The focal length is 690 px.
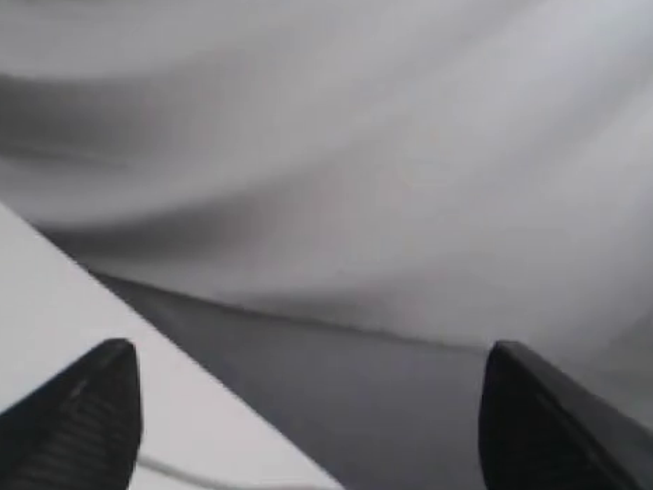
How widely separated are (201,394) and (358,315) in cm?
27.1

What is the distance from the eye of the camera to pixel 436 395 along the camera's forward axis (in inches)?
35.31

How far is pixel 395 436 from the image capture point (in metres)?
0.935

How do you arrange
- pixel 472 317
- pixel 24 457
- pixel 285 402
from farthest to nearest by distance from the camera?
pixel 285 402
pixel 472 317
pixel 24 457

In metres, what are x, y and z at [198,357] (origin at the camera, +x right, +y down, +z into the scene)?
(-0.195, 0.172, 1.049)

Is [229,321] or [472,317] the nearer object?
[472,317]

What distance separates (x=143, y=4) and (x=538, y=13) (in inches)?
19.99

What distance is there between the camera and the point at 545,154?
2.520 feet

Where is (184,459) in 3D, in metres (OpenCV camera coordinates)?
(-0.128, 0.193, 0.624)

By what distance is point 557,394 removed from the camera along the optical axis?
0.097 m

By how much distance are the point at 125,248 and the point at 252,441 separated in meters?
0.476

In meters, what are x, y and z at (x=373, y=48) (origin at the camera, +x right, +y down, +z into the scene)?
(0.055, -0.231, 0.808)

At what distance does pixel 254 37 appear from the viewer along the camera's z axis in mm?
861

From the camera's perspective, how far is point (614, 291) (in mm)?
779

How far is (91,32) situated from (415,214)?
0.526 m

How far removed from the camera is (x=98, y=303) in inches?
30.92

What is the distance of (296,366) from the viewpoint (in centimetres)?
97.9

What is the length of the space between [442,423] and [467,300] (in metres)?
0.173

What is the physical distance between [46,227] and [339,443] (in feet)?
1.858

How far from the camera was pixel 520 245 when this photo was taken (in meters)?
0.805

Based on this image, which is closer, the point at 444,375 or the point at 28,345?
the point at 28,345

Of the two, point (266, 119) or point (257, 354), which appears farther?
point (257, 354)

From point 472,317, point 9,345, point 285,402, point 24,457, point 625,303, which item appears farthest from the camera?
point 285,402
